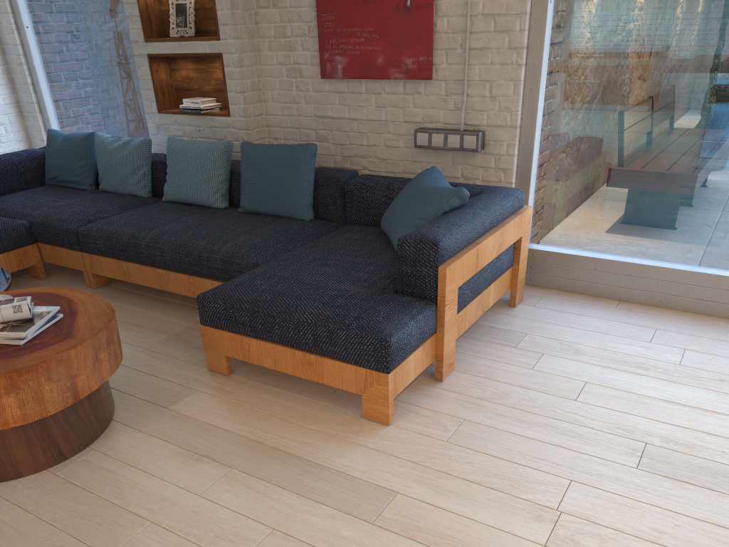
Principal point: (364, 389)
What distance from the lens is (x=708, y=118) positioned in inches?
116

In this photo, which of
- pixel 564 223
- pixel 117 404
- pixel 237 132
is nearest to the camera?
pixel 117 404

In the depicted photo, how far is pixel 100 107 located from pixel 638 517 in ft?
16.7

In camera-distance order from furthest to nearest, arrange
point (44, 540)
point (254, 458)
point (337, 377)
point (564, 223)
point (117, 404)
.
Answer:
point (564, 223)
point (117, 404)
point (337, 377)
point (254, 458)
point (44, 540)

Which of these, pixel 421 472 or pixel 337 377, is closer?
pixel 421 472

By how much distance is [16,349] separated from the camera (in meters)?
2.21

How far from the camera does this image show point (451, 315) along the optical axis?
2680 mm

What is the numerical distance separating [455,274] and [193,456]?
130 centimetres

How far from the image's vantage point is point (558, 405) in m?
2.59

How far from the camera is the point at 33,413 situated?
215 centimetres

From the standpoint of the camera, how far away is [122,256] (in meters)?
3.62

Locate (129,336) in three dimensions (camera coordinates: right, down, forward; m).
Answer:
(-1.26, -0.28, 3.32)

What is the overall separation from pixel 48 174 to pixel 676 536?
4.76 meters

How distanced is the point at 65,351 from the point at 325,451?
994mm

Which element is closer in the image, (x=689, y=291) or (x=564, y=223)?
(x=689, y=291)

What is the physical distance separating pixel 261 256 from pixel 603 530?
2085 mm

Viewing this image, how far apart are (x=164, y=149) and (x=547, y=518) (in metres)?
3.90

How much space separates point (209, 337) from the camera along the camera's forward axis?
2.84 m

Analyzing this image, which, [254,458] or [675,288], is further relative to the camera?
[675,288]

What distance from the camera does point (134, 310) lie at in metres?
3.62

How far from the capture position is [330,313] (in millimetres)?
2494

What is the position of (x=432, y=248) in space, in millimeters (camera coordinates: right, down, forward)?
(275, -566, 2506)

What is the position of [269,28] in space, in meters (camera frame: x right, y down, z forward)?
(-0.59, -2.23, 3.84)
